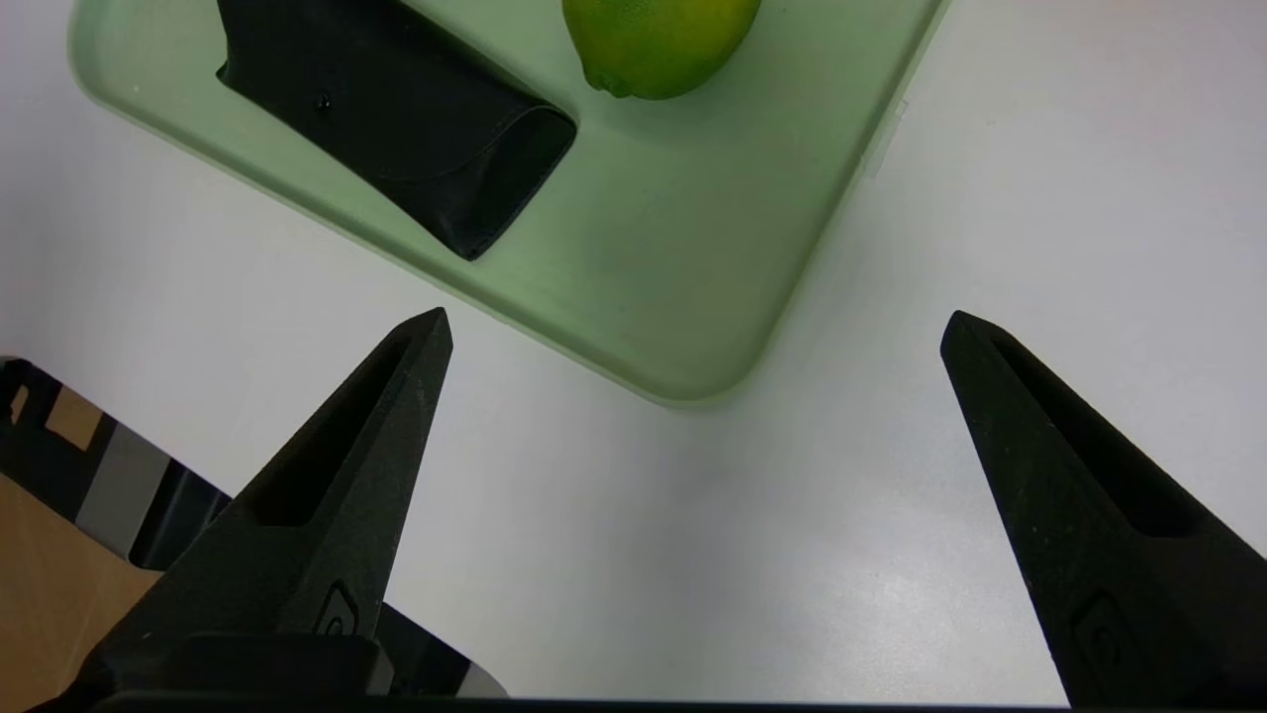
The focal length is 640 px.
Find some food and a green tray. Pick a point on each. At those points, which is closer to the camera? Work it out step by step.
Food: at (657, 46), depth ≈ 20.7 cm
Green tray: at (644, 265), depth ≈ 25.8 cm
Comparison: 20.7 < 25.8
Closer to the camera: food
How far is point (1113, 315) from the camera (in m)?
0.220
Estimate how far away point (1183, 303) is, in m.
0.215
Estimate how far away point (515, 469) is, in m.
0.272
